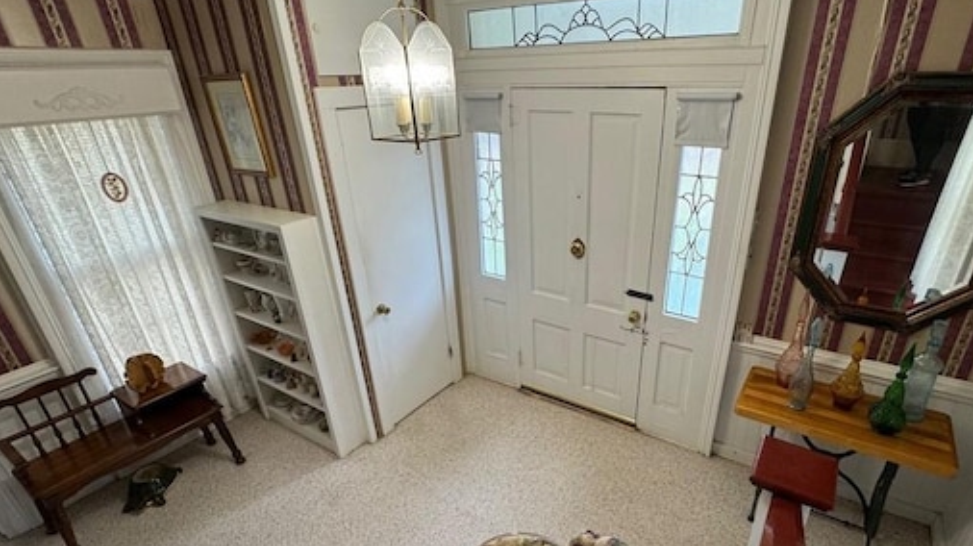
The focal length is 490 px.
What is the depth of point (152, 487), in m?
2.658
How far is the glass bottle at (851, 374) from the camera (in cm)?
223.6
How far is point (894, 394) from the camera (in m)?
2.086
